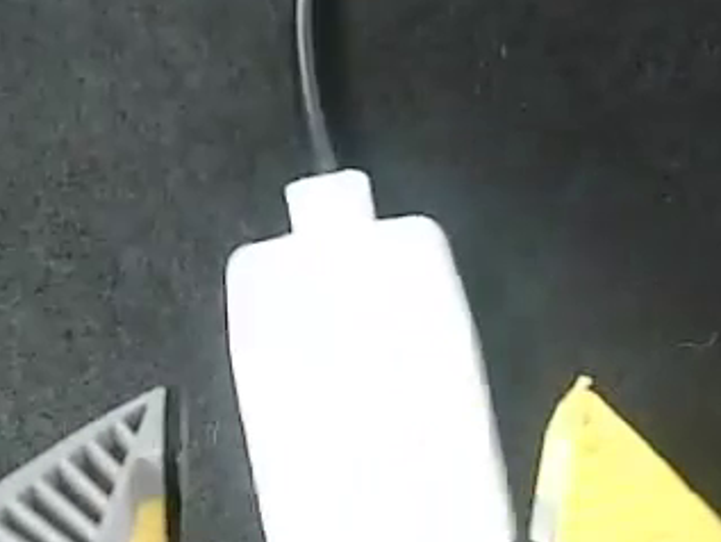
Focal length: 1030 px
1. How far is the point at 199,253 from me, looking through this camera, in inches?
approximately 6.0 inches
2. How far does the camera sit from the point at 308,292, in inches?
approximately 5.2 inches
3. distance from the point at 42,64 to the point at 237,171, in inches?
approximately 1.3 inches
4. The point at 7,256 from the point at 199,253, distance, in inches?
approximately 1.1 inches
